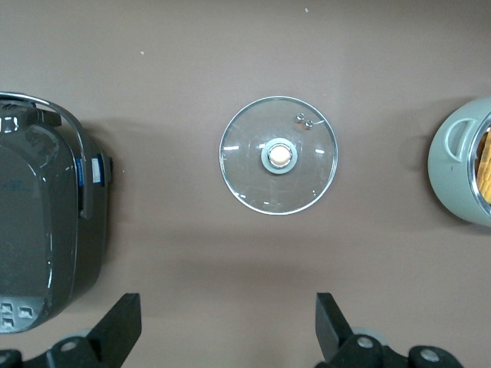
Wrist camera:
Operator: Distance of the lid @ (278, 146) from the gripper fingertips?
Robot: 17.6 inches.
